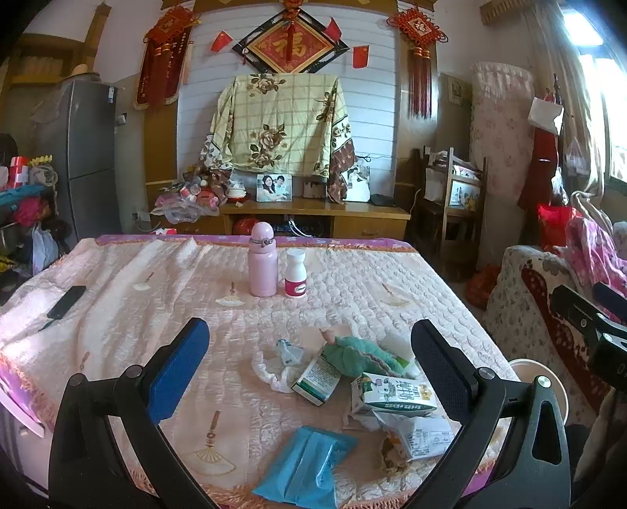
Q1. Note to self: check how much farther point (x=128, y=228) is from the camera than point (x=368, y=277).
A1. 114cm

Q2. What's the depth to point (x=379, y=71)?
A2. 141cm

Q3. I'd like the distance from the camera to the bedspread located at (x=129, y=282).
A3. 53cm

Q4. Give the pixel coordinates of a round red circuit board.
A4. no round red circuit board visible

